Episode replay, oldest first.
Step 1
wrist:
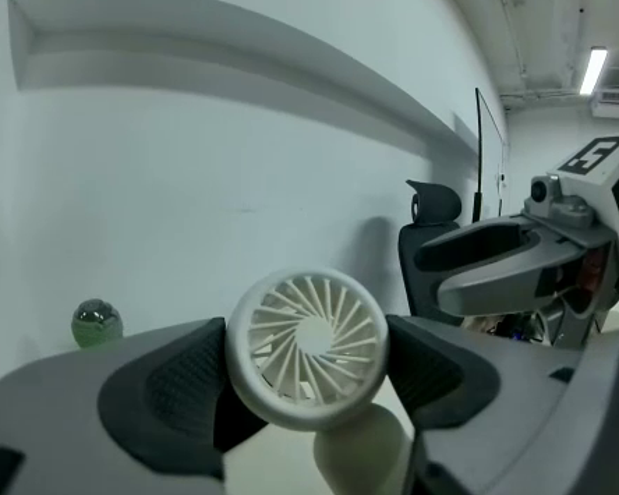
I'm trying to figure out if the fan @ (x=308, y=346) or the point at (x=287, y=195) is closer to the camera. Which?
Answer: the fan @ (x=308, y=346)
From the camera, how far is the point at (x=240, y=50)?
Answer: Roughly 0.383 m.
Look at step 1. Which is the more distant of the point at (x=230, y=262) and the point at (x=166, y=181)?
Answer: The point at (x=230, y=262).
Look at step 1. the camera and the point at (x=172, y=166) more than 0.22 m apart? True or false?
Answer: true
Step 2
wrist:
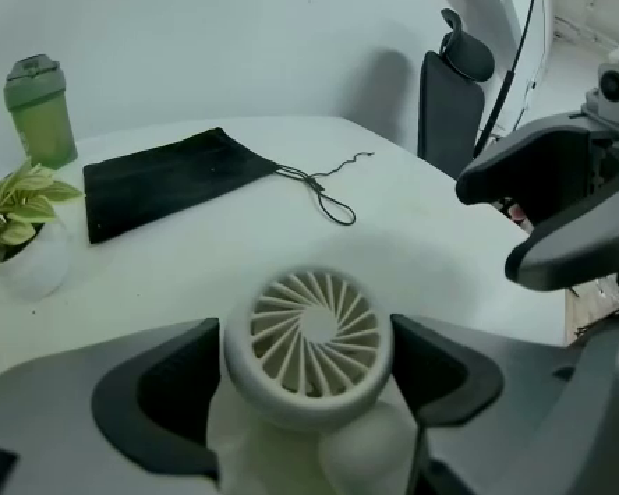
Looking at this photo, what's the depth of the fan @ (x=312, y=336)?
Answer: Somewhere near 0.094 m.
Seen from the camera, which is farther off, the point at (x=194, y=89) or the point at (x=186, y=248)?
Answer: The more distant is the point at (x=194, y=89).
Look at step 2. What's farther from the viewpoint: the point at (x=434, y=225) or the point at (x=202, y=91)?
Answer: It's the point at (x=202, y=91).
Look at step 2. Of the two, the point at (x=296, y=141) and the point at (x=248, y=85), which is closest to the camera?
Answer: The point at (x=296, y=141) is nearer the lens.
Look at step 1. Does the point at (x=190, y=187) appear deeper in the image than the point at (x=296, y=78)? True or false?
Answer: false
